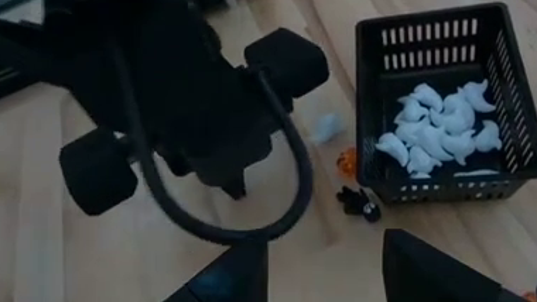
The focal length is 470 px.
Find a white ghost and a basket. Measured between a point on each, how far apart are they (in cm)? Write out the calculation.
White ghost: at (389, 144), depth ≈ 34.8 cm
Basket: at (443, 48), depth ≈ 37.7 cm
Offset in the image plane ≈ 9.5 cm
Depth offset = 37.7 − 34.8 = 2.9 cm
Total distance = √(offset in the image plane² + depth offset²) = √(9.5² + 2.9²) = 9.9 cm
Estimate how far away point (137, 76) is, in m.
0.189
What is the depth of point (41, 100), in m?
0.514
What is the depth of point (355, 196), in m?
0.340
